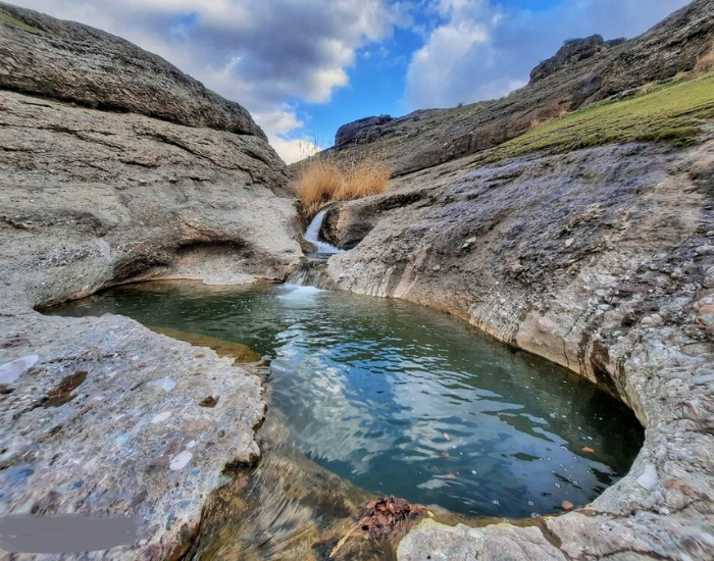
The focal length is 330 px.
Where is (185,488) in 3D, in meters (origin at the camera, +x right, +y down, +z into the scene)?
(-0.83, 1.01, 1.60)

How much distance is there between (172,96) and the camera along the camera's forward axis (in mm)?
9883

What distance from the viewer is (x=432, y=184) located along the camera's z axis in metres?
9.01

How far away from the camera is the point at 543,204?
5.23m

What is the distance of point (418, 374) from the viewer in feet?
10.6

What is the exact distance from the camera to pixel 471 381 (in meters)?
3.10

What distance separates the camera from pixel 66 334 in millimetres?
3111

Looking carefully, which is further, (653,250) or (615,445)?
(653,250)

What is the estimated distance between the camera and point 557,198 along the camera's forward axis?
5105 millimetres

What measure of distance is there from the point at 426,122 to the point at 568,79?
10858 mm

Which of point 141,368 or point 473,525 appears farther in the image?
point 141,368

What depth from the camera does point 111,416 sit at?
2.01 metres

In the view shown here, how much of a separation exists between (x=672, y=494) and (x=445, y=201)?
6607mm

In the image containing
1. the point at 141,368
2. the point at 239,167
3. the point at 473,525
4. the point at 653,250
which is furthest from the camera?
the point at 239,167

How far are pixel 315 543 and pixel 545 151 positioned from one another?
7618 mm

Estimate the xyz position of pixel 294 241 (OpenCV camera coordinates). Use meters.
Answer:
(-1.72, -1.07, 9.03)

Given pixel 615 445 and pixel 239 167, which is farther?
pixel 239 167

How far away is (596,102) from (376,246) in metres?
9.40

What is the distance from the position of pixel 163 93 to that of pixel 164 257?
17.6ft

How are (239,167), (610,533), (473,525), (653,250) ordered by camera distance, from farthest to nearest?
(239,167) → (653,250) → (473,525) → (610,533)

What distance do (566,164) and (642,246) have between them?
2.89 meters

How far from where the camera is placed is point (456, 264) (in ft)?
18.5

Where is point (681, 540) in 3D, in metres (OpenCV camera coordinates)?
(1.19, 0.95, 1.21)
